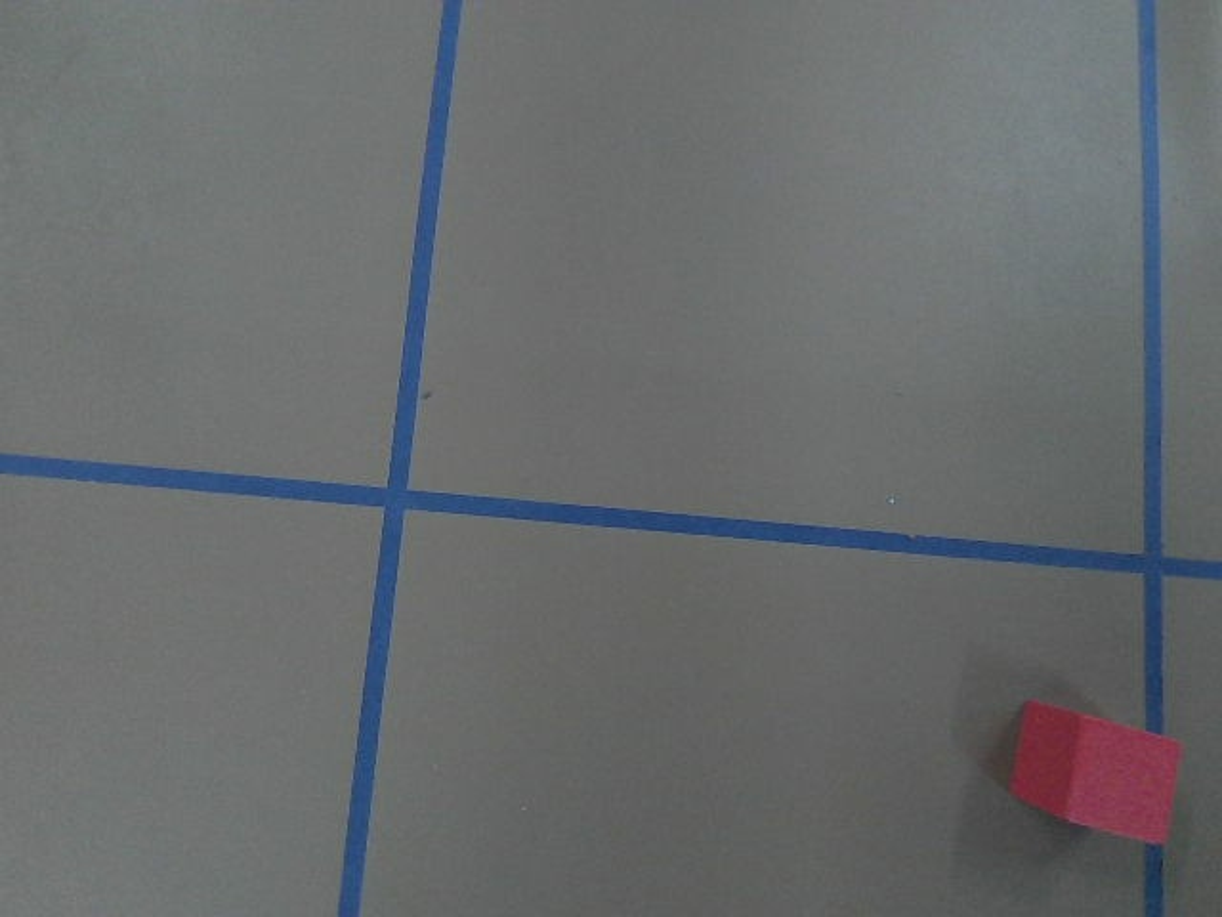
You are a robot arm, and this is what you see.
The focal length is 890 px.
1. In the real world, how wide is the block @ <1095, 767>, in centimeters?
5.0 centimeters.
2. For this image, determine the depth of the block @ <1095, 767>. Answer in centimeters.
40.9 centimeters.
